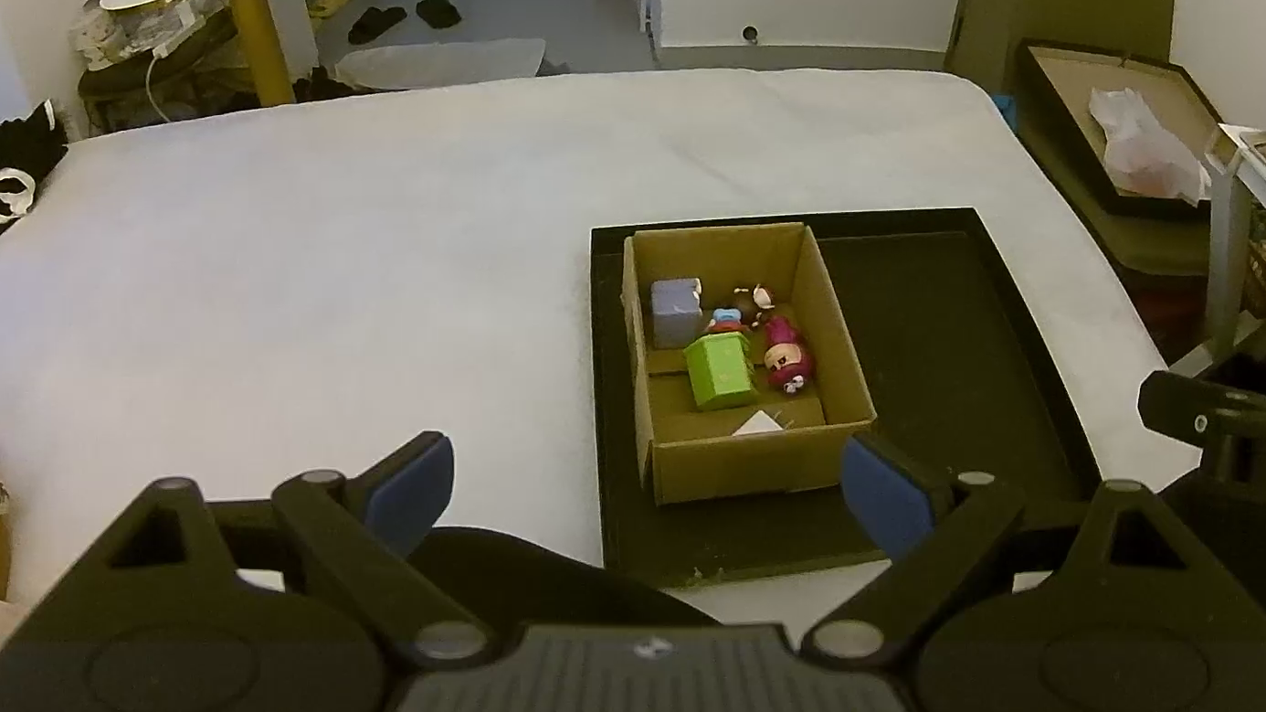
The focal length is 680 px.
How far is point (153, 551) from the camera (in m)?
0.069
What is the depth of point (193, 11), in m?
1.331
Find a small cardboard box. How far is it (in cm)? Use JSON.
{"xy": [753, 456], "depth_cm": 43.5}
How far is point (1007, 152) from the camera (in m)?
0.819
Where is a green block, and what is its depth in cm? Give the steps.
Pixel: (719, 369)
Endpoints: (712, 334), (727, 408)
Span in the image = √((727 − 712)² + (408 − 334)²) = 76 px
Actual span ≈ 5.8 cm
Distance = focal length × actual span / span in the image = 680 × 5.8 / 76 = 51.9 cm
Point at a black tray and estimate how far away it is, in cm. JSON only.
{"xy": [1004, 383], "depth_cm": 55.8}
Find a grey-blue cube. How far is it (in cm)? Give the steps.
Pixel: (675, 310)
Endpoints: (674, 279), (679, 348)
Span in the image = √((679 − 674)² + (348 − 279)²) = 69 px
Actual span ≈ 5.9 cm
Distance = focal length × actual span / span in the image = 680 × 5.9 / 69 = 58.1 cm
